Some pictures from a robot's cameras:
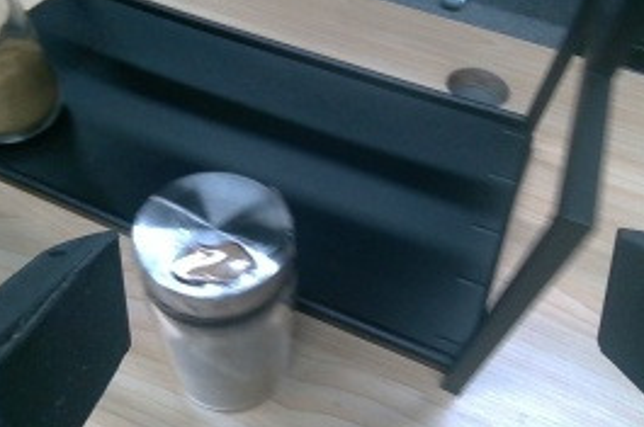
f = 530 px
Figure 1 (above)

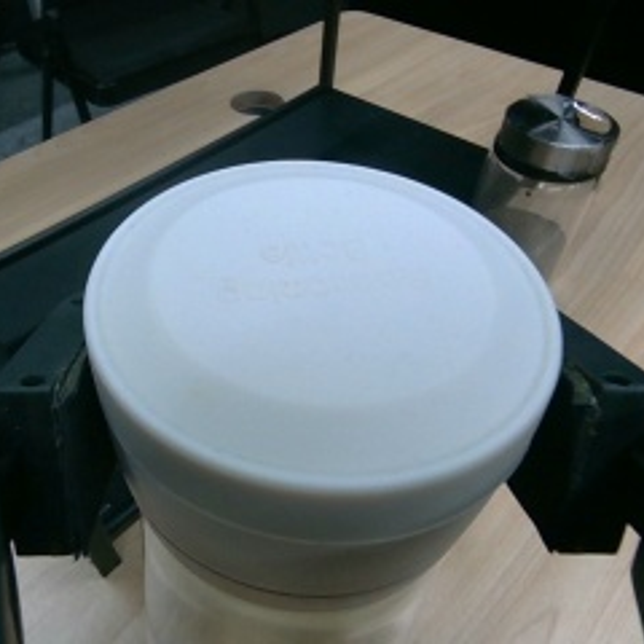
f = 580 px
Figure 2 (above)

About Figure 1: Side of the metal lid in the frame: left.
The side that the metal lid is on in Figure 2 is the right.
